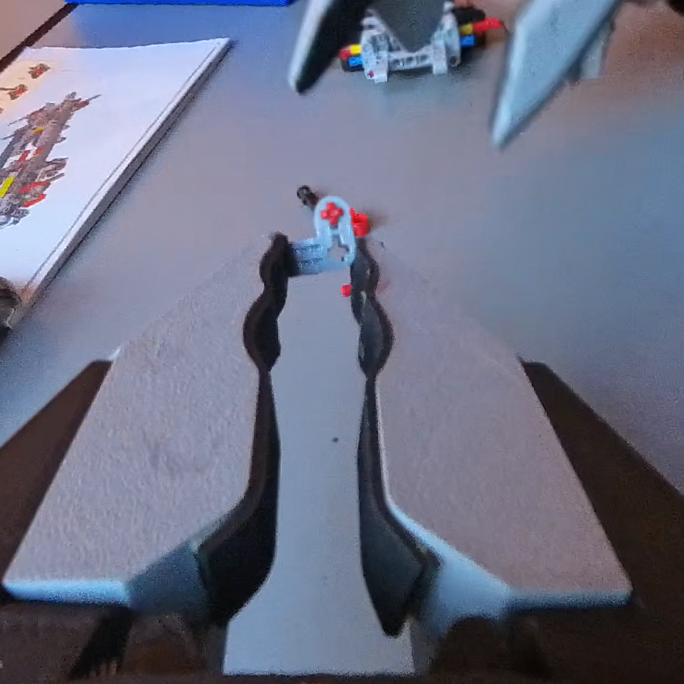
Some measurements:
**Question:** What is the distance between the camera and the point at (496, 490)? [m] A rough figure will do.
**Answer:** 0.08 meters

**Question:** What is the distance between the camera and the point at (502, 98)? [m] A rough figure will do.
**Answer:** 0.14 meters

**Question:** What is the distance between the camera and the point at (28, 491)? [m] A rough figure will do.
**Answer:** 0.07 meters

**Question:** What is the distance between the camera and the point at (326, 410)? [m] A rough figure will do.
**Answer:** 0.23 meters

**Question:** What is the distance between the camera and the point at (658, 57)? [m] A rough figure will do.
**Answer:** 0.32 meters

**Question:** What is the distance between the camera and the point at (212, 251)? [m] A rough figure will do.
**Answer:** 0.29 meters

